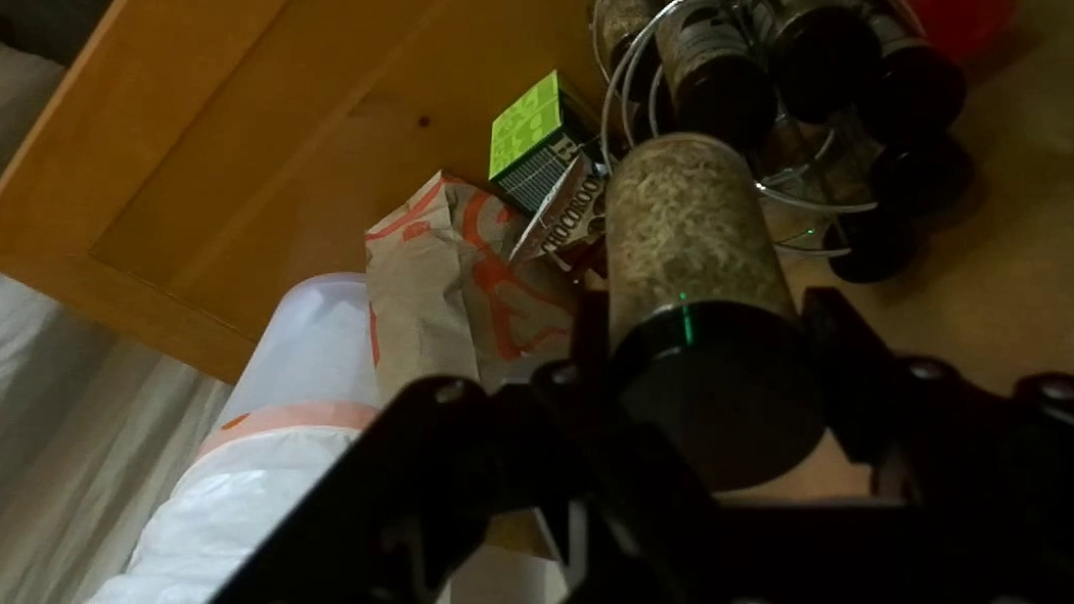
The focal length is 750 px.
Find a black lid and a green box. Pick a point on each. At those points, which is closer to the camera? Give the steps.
Black lid: at (910, 104), depth ≈ 33.0 cm
Green box: at (542, 130), depth ≈ 51.6 cm
Comparison: 33.0 < 51.6
Closer to the camera: black lid
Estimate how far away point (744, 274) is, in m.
0.16
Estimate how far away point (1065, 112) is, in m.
0.40
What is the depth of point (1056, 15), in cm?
43.9
